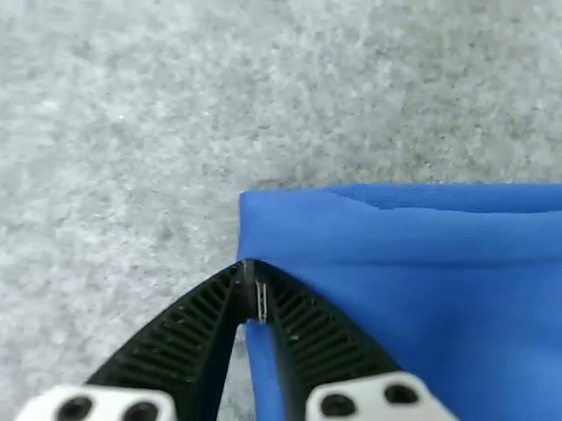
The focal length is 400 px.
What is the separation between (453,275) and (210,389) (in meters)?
0.071

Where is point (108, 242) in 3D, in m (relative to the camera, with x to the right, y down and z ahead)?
(-0.049, 0.011, 0.121)

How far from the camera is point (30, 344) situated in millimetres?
123

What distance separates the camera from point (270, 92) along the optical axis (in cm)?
11.5

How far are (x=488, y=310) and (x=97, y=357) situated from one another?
0.116 meters

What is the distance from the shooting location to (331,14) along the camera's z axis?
0.112 m

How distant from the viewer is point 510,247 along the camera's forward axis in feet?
0.361

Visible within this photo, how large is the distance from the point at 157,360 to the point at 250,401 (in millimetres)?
50

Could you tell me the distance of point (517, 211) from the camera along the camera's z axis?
4.31 inches

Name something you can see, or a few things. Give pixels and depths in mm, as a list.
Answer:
- blue shirt [413, 281]: 112 mm

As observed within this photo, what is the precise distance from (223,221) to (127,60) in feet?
0.181

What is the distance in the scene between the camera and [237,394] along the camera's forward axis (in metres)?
0.122

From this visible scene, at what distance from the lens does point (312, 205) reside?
111 mm

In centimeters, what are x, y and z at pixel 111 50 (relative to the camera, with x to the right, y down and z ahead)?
(-4.7, -4.6, 11.8)

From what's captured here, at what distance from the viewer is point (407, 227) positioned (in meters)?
0.111
